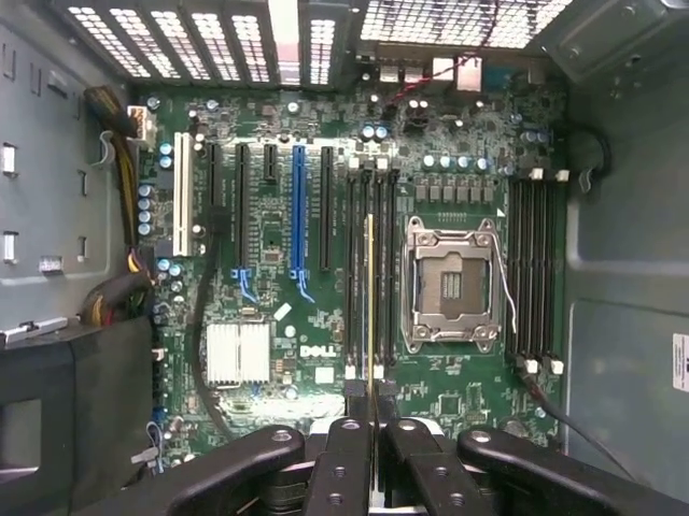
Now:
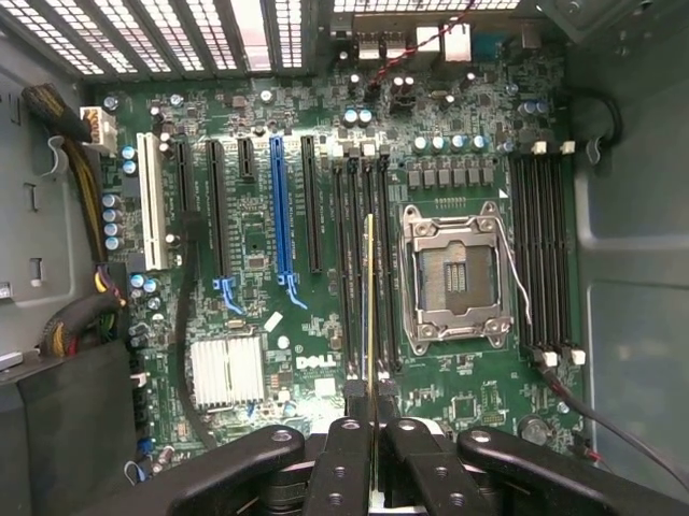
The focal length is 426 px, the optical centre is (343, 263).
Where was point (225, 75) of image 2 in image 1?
[258, 86]
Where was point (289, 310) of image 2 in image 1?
[297, 302]
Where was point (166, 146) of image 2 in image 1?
[200, 146]
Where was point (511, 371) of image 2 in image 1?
[495, 375]
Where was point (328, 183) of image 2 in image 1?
[343, 190]
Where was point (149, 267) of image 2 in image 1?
[175, 253]
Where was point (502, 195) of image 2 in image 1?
[499, 213]
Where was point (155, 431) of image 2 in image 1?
[168, 402]
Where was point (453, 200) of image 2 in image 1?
[455, 215]
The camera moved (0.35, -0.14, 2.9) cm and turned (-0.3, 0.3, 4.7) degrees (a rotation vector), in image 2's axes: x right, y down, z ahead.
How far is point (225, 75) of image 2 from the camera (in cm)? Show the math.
Same point in image 1: (258, 86)
Lens distortion: small
With the camera's turn undone = (258, 86) rotated by (0.3, -0.3, -4.7) degrees = (241, 91)
Shift in x = 241 - 225 = 16 px
Pixels from centre = 241 - 343 = -102 px
Depth = (focal length * move right - pixels from centre * move ahead) / shift = (426 * 0.35 - (-102) * 2.9) / 16 = (149.1 - (-295.8)) / 16 = 444.9 / 16 = 27.8 cm
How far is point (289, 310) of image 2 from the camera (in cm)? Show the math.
Same point in image 1: (297, 302)
Lens distortion: small
With the camera's turn undone = (297, 302) rotated by (0.3, -0.3, -4.7) degrees = (298, 304)
Shift in x = 298 - 289 = 9 px, too small to triangulate
Depth ~ 28.6 cm
